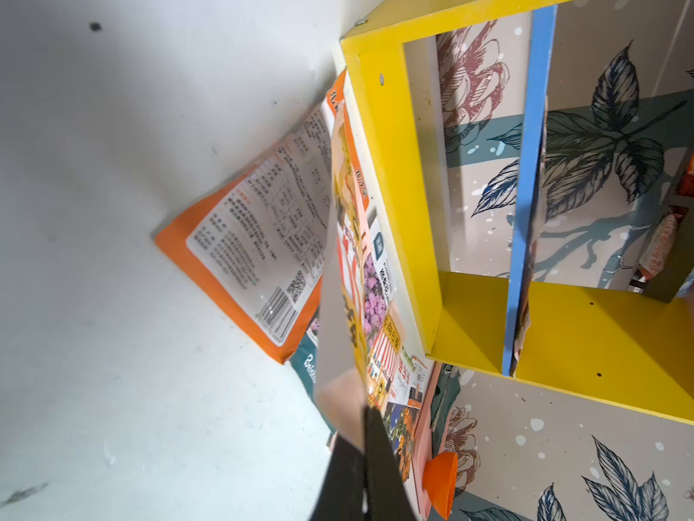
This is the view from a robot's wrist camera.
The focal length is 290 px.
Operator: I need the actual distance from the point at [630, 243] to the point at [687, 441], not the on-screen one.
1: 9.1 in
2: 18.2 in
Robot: 2
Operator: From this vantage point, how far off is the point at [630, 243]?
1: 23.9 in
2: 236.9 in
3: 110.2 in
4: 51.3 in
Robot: 1
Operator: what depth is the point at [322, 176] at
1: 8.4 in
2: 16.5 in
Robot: 1
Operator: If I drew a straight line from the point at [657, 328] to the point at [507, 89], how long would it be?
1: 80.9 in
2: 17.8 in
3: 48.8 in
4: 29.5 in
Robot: 2
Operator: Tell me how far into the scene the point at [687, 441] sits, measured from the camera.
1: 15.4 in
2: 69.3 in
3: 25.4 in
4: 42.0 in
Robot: 3
